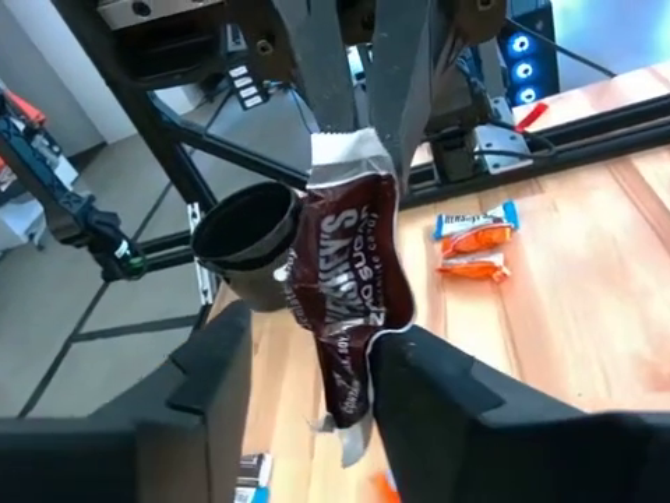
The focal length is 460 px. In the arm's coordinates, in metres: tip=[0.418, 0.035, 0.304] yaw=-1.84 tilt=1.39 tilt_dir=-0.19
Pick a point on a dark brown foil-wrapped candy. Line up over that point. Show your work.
Dark brown foil-wrapped candy: at (353, 285)
Going straight down, the gripper lands at: (316, 325)
Error right in the picture ≈ 0.012 m
Error up in the picture ≈ -0.006 m, after correcting for the viewing angle (in raw pixels, the point is above the landing spot)
Picture right, in the arm's axes = (cos(yaw), sin(yaw)) = (cos(-1.84), sin(-1.84)) = (-0.266, -0.964)
Picture up, in the arm's axes = (-sin(yaw), cos(yaw)) = (0.964, -0.266)
Move = error right × picture right + error up × picture up = 0.012 × (-0.266, -0.964) + (-0.006) × (0.964, -0.266) = (-0.009, -0.010) m
Target = tip + move = (0.418, 0.035) + (-0.009, -0.010) = (0.409, 0.025) m
Length of the move = √((-0.009)² + (-0.010)²) = 0.013 m
Lined up before moving (within 0.02 m)? 0.013 < 0.02, so yes
